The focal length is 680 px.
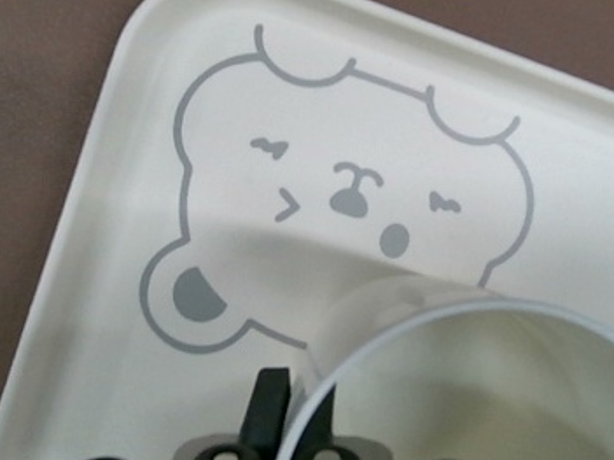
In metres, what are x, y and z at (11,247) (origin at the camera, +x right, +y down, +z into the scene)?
(-0.079, 0.004, 0.186)

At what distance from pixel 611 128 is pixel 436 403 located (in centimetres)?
9.3

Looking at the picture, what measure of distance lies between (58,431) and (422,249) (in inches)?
4.33

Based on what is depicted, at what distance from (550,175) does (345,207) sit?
0.060m

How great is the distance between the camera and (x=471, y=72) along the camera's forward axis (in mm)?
185

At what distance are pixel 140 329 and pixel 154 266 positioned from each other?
1.7 cm

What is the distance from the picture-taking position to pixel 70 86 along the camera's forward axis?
182 millimetres

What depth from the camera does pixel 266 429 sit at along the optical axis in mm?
137

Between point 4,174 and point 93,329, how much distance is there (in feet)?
0.157

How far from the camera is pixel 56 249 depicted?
173mm

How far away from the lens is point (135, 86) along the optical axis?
176 mm

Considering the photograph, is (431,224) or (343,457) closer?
(343,457)

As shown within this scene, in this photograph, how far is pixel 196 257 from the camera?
7.33 inches

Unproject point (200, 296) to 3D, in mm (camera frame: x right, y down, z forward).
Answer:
(-29, 18, 188)

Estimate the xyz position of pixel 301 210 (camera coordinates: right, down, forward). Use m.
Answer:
(-0.001, -0.005, 0.187)

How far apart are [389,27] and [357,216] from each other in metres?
0.052

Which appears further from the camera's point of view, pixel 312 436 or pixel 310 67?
pixel 310 67

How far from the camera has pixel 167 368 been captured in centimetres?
18.9

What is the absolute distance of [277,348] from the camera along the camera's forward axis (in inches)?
7.53

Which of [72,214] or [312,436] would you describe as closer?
[312,436]

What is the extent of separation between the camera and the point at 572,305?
0.644 ft
